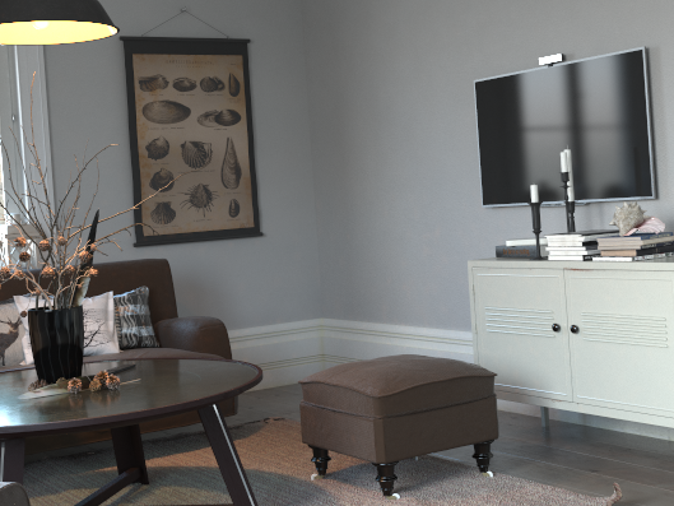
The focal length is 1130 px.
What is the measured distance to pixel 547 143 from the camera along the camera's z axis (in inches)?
196

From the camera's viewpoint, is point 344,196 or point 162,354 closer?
point 162,354

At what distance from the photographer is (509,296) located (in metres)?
4.55

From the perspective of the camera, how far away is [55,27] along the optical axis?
3.93 m

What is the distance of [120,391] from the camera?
142 inches

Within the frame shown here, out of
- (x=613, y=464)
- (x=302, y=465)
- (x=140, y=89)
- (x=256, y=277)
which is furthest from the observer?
(x=256, y=277)

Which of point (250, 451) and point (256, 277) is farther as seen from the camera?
point (256, 277)

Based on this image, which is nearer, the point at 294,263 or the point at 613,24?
the point at 613,24

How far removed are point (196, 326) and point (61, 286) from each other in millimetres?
1416

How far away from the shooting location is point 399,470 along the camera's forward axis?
4.29 m

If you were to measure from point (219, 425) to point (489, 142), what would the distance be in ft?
7.33

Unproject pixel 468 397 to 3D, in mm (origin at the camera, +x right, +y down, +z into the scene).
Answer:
(464, 508, 4016)

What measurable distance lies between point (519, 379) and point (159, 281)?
1917 mm

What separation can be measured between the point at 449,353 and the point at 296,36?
2.19m

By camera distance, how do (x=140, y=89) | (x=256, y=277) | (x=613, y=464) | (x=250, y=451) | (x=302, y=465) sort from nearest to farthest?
(x=613, y=464) < (x=302, y=465) < (x=250, y=451) < (x=140, y=89) < (x=256, y=277)

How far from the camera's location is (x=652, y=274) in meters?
3.91

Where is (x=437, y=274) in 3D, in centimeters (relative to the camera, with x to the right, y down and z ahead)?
(51, 11, 579)

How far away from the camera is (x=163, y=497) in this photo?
4.15 metres

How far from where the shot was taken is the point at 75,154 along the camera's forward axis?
5946 mm

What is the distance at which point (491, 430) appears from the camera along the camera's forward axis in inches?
160

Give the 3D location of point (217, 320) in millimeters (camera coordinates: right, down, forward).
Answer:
(-546, 307, 5173)

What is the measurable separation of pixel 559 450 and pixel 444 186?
1662 mm

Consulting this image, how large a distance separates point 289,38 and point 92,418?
3.91 metres
